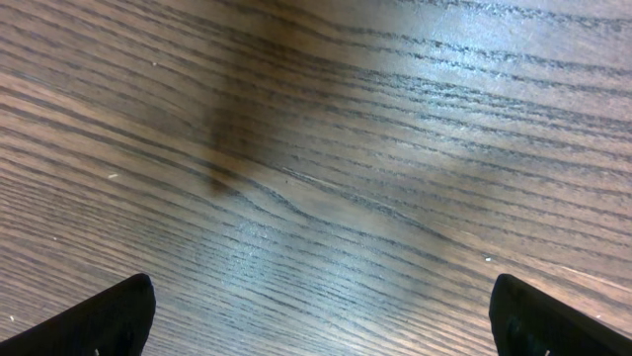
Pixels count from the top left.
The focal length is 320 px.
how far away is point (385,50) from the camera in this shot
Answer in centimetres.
approximately 9.8 centimetres

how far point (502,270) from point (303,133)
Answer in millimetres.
approximately 92 millimetres

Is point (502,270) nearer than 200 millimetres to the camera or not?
yes

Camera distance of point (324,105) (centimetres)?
approximately 10.6 centimetres

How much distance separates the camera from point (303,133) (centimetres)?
approximately 11.0 centimetres

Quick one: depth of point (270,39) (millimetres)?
approximately 100 millimetres

